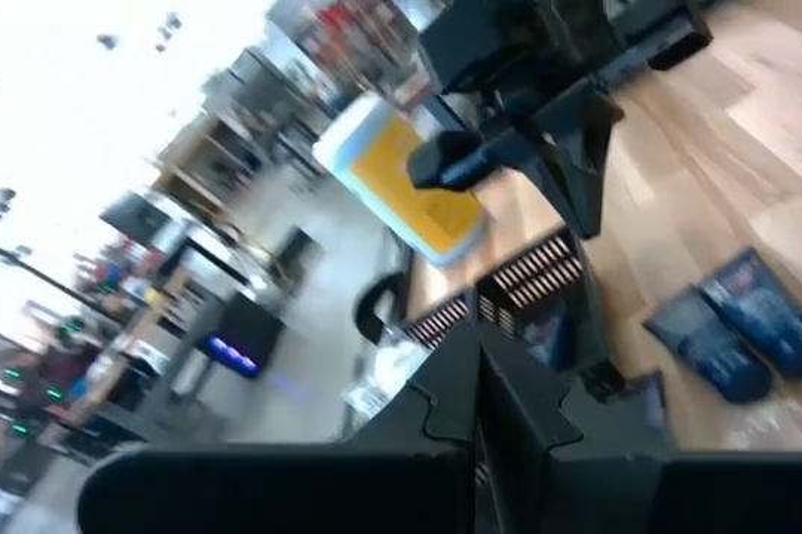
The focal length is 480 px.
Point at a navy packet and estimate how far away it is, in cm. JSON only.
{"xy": [750, 298], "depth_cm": 29.1}
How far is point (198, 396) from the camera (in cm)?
375.2
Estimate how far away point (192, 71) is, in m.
4.512
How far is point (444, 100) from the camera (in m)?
1.741
